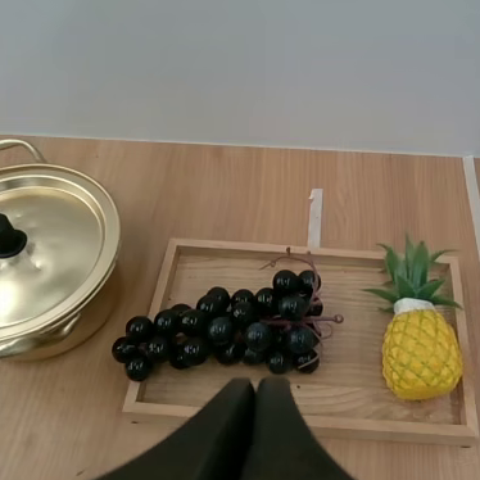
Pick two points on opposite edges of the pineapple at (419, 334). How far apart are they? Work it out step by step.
True size ≈ 11.2 cm
Edges: (404, 255), (432, 397)
Size in the image = √((432 - 404)² + (397 - 255)²) = 145 px
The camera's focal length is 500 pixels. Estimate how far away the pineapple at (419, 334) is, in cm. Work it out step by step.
Depth = focal length × true size / size in the image = 500 × 11.2 / 145 = 38.6 cm
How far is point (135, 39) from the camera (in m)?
0.450
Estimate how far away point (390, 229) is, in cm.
49.2
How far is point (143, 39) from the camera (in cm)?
45.0
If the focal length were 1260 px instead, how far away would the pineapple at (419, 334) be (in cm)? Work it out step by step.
Depth = focal length × true size / size in the image = 1260 × 11.2 / 145 = 97.3 cm
